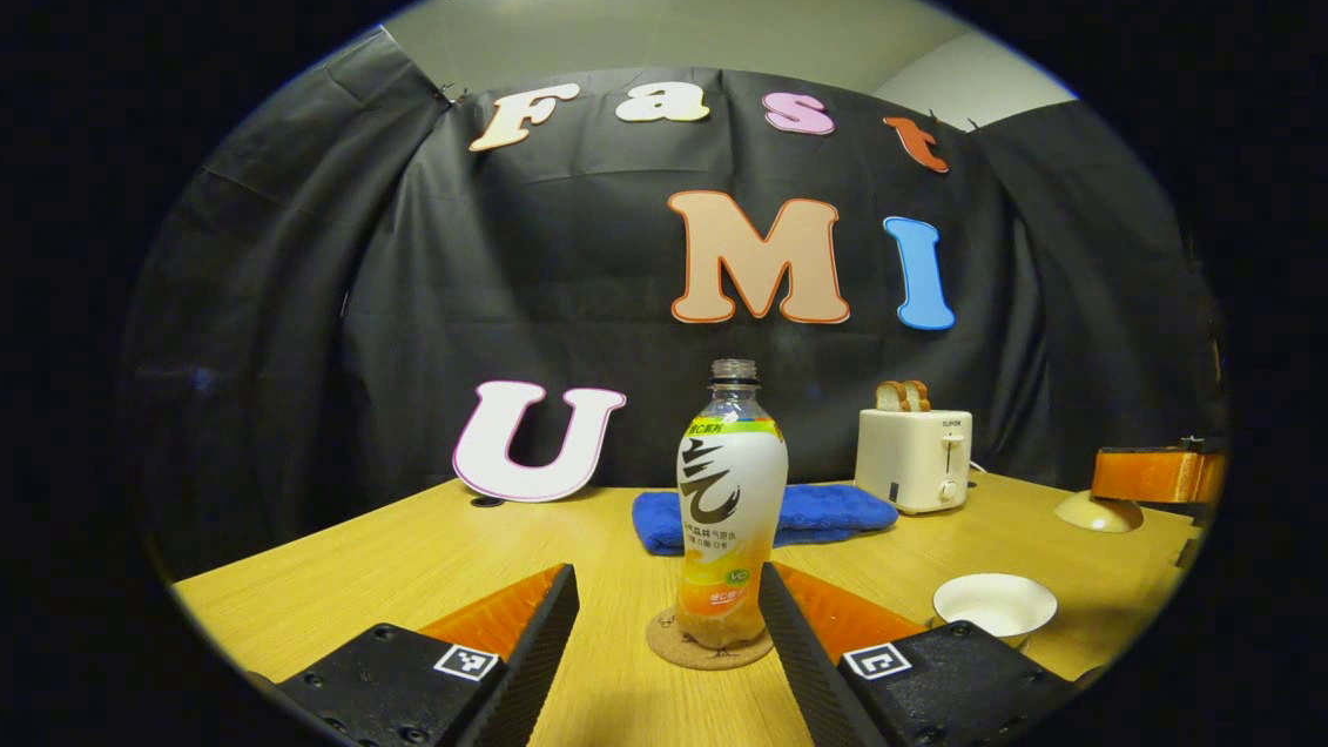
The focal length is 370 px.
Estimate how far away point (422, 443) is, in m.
0.62
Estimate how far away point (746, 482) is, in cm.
17.9
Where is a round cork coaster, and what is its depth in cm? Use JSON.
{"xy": [673, 644], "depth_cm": 19.5}
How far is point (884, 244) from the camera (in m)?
0.67
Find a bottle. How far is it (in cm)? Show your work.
Pixel: (730, 456)
Edge pixels: (680, 503), (781, 504)
Size in pixels = √((781 - 680)² + (504 - 503)²) = 101 px
Real size ≈ 5.3 cm
Depth = focal length × real size / size in pixels = 370 × 5.3 / 101 = 19.4 cm
